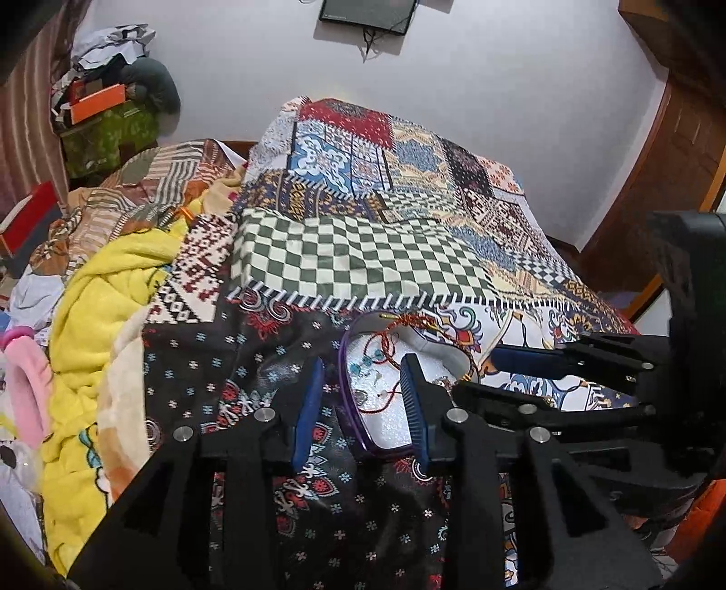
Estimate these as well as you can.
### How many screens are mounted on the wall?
There is one screen on the wall.

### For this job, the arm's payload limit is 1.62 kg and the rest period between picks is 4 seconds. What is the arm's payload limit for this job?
1.62 kg

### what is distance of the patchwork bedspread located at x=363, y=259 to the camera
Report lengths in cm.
25.9 cm

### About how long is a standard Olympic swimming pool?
An Olympic swimming pool is 50 metres long.

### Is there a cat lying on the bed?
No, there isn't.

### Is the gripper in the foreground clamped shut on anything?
No, its blue-tipped fingers are open and do not appear to be gripping anything.

